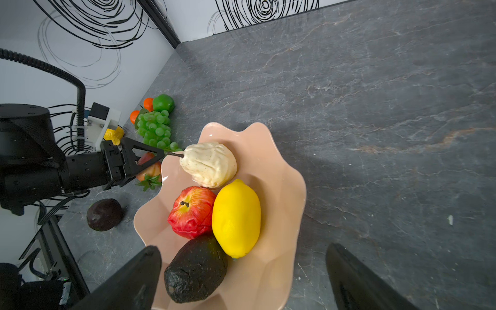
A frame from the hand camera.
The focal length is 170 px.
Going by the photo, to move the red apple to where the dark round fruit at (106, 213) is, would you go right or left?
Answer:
left
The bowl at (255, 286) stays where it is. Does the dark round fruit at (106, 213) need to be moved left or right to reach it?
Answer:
right
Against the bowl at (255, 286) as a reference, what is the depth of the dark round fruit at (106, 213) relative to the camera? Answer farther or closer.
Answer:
farther
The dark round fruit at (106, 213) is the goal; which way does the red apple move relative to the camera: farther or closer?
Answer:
farther
